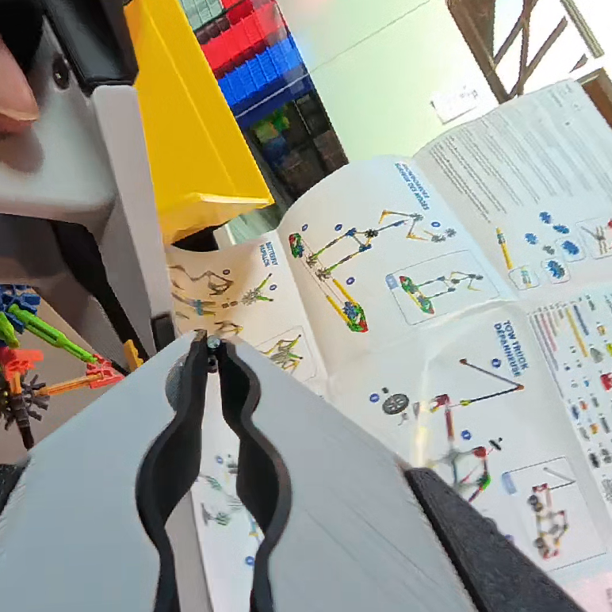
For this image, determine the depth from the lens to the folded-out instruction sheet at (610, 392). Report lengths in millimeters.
about 468 mm

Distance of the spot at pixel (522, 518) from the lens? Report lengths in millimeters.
about 411 mm

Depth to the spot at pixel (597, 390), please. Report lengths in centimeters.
about 46.6 cm

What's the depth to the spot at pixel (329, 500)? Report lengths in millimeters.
about 88 mm

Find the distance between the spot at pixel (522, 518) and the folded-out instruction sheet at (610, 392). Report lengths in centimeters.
about 11.6 cm

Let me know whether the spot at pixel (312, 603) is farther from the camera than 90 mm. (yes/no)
no

